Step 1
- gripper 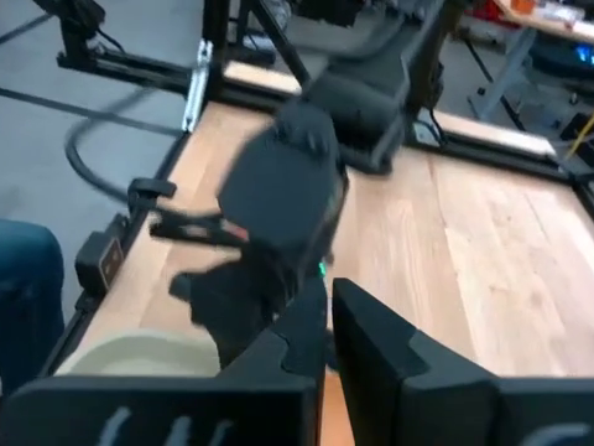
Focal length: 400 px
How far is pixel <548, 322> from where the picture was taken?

about 518 mm

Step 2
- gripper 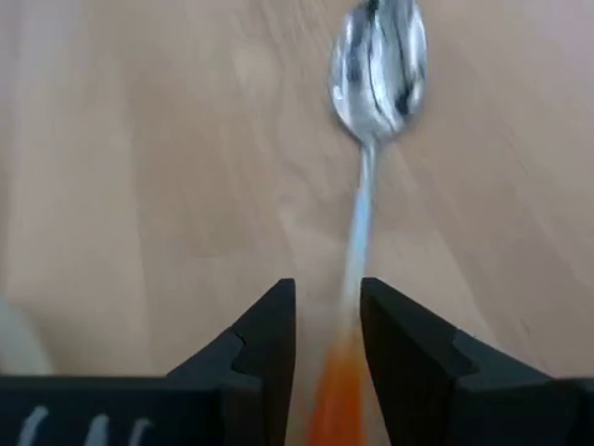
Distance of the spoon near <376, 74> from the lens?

about 139 mm

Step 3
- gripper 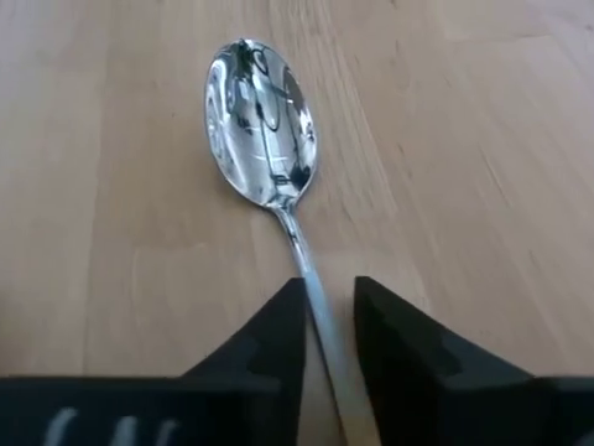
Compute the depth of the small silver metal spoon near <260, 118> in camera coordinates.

about 114 mm

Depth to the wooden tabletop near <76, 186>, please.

about 115 mm

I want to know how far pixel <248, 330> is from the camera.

about 74 mm

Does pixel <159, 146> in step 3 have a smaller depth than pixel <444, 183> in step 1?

yes

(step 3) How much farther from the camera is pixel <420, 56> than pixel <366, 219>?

about 37 mm

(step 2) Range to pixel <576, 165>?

about 130 mm

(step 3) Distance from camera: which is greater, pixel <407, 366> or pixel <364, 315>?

pixel <364, 315>

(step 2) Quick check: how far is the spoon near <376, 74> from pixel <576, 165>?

about 70 mm

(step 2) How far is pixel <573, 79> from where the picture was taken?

about 146 mm

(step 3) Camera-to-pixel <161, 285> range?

about 99 mm

